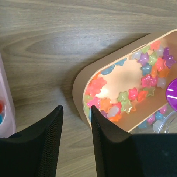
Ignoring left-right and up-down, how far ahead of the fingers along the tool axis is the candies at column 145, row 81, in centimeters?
In the gripper's forward direction, the gap from the tips to the candies at column 145, row 81 measures 8.2 centimeters.

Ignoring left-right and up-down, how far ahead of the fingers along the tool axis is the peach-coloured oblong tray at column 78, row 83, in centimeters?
In the gripper's forward direction, the gap from the tips to the peach-coloured oblong tray at column 78, row 83 measures 3.4 centimeters.

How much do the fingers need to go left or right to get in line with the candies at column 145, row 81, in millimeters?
Centering the tool tip on the candies at column 145, row 81 calls for a sideways translation of 111 millimeters to the right.

